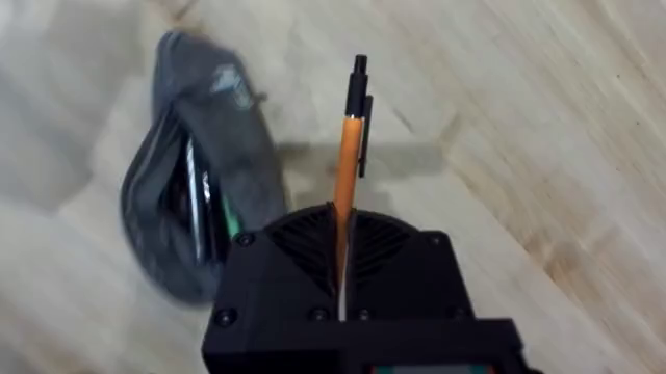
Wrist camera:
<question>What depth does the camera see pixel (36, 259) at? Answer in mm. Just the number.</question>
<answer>345</answer>
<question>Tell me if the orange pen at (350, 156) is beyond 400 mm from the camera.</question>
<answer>no</answer>
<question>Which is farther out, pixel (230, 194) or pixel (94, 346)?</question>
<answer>pixel (94, 346)</answer>
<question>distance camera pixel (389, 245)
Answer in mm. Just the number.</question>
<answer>165</answer>
